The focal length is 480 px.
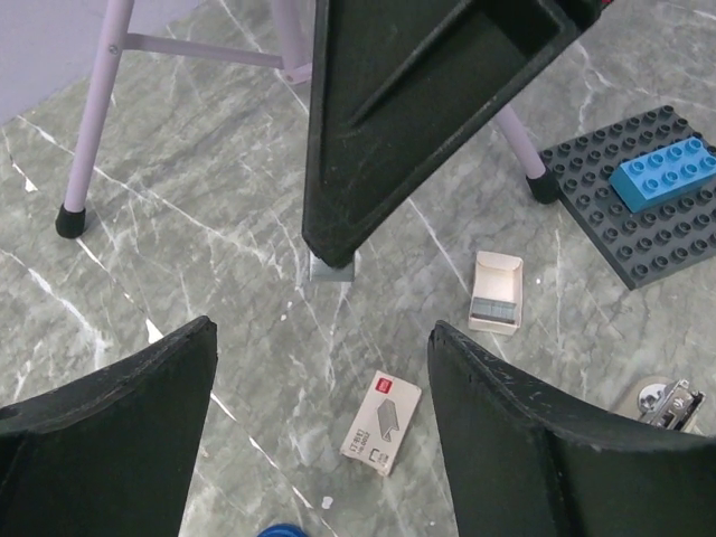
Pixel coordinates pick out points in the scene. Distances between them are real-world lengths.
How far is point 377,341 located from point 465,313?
64 mm

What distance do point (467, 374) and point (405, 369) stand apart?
21.5 centimetres

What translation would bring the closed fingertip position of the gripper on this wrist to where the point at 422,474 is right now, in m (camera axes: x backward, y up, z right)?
(-0.136, -0.103, 0.049)

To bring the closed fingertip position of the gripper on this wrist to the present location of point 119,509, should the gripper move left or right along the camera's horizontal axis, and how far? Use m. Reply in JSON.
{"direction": "left", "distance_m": 0.031}

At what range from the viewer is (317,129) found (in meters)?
0.127

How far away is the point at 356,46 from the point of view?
0.396 feet

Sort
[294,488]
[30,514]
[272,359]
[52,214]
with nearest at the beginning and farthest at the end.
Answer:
1. [30,514]
2. [294,488]
3. [272,359]
4. [52,214]

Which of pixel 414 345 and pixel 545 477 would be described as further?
pixel 414 345

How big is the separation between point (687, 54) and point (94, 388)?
1.797 ft

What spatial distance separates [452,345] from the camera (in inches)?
4.72

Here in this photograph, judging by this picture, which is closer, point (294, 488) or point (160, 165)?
point (294, 488)

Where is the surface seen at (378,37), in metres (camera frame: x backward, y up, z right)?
(-0.119, 0.057, 0.005)

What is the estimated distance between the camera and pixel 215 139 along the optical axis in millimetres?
421

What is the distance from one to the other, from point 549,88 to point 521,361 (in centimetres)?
25.8

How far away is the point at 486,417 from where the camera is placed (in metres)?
0.092

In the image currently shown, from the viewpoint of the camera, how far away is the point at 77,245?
1.222 feet

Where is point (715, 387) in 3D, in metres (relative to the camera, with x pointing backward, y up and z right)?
(-0.302, -0.074, 0.220)

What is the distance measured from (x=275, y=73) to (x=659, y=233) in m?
0.350

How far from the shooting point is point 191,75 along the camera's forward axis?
46.2cm

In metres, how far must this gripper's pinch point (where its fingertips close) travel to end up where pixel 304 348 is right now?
0.181

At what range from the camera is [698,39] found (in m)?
0.457

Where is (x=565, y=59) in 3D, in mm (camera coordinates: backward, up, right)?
(-450, 192, 191)

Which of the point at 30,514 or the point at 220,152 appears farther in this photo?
the point at 220,152

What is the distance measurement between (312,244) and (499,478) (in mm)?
73

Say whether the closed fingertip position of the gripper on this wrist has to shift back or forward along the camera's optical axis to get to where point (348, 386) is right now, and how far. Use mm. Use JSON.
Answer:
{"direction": "forward", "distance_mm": 163}

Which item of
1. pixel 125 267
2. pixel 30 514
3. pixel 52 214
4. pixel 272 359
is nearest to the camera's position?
pixel 30 514

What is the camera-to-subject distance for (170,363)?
107mm
